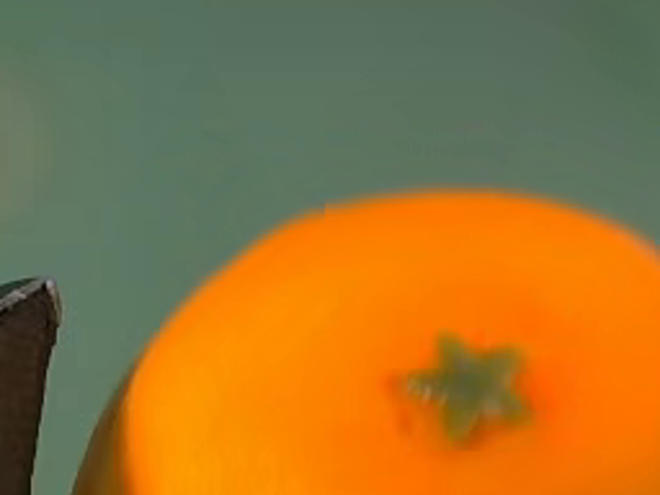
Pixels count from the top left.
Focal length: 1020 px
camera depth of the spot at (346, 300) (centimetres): 9.1
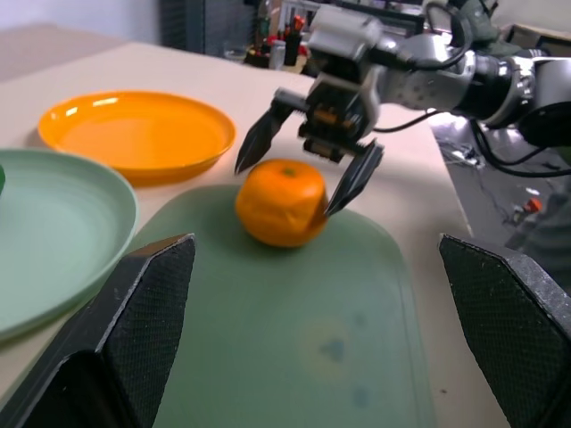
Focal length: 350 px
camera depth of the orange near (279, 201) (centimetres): 24.7
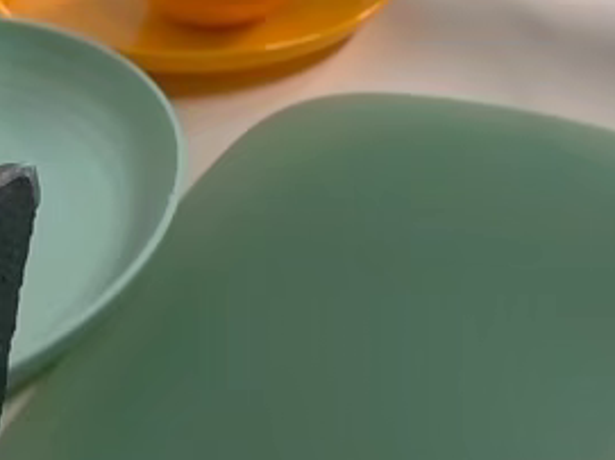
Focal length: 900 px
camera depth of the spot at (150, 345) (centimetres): 23.8
